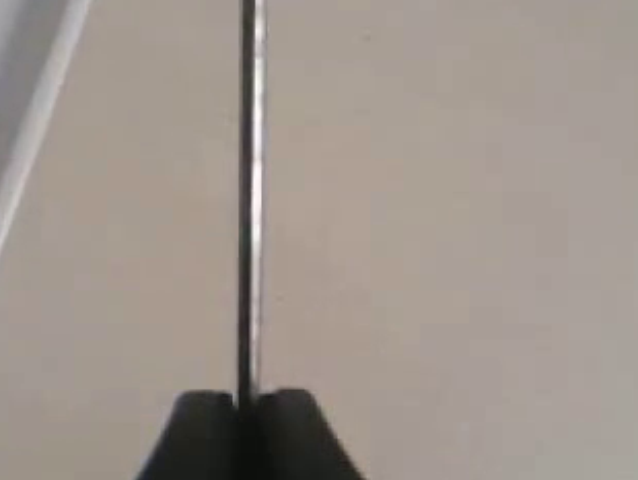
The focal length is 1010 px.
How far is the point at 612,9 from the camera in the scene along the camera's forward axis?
13.53 inches

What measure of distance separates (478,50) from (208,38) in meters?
0.088

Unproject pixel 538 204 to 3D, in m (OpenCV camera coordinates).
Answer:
(0.069, -0.011, 0.327)

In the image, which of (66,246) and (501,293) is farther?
(501,293)

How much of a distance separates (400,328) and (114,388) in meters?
0.087

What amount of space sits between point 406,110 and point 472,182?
0.031 metres

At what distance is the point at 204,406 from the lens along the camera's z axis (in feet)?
0.366

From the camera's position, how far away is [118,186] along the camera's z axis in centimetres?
29.4

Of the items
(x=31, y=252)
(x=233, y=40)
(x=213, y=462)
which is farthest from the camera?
(x=233, y=40)

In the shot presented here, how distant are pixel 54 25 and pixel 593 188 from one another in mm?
176

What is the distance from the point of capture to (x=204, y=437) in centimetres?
10.3

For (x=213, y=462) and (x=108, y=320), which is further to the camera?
(x=108, y=320)

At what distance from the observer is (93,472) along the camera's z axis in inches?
11.15

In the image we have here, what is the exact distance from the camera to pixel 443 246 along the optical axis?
1.042ft

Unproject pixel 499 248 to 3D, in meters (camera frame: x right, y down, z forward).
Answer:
(0.056, 0.002, 0.322)

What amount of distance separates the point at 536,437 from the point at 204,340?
104 millimetres

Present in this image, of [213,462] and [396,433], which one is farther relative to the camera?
[396,433]

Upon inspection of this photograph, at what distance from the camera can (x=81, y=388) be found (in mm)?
285

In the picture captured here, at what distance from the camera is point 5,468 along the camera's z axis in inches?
10.92

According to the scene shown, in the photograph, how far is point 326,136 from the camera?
1.027 ft

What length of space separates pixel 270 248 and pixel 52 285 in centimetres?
6.5

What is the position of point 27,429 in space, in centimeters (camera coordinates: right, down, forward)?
(-8.1, 5.3, 28.0)

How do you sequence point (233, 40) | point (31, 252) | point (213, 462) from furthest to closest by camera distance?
point (233, 40) > point (31, 252) > point (213, 462)
